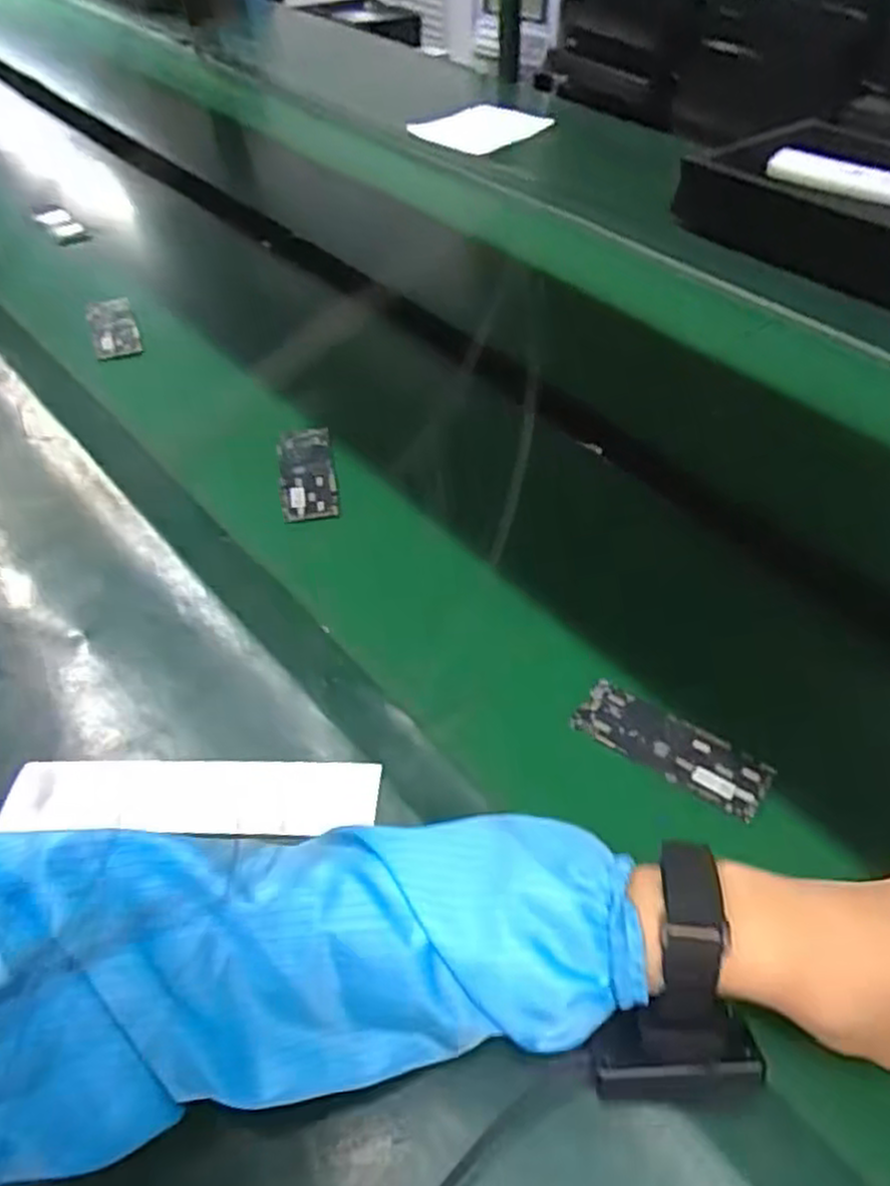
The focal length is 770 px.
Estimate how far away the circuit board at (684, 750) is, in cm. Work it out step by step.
Edge pixels: (584, 700), (765, 799)
True span ≈ 13.0 cm
Span in the image = √((765 − 584)² + (799 − 700)²) = 206 px
Depth = focal length × true span / span in the image = 770 × 13.0 / 206 = 48.6 cm
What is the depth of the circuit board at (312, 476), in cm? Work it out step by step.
Edge pixels: (300, 431), (313, 521)
True span ≈ 7.9 cm
Span in the image = √((313 − 300)² + (521 − 431)²) = 91 px
Depth = focal length × true span / span in the image = 770 × 7.9 / 91 = 66.8 cm
